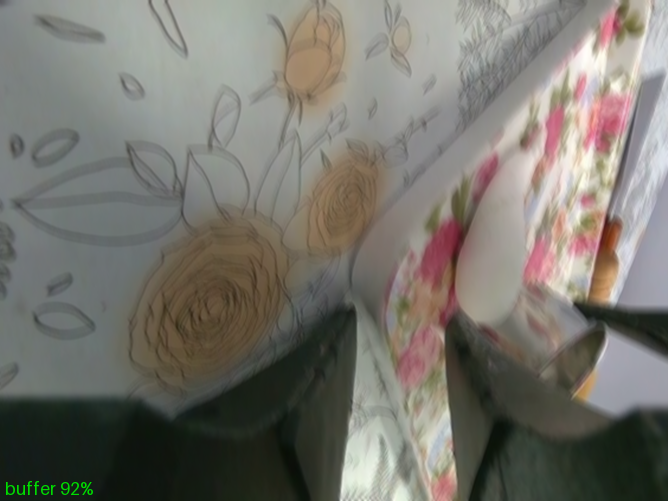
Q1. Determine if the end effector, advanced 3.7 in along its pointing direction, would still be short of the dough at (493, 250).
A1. No

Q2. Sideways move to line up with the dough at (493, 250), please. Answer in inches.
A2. 1.4 in to the right

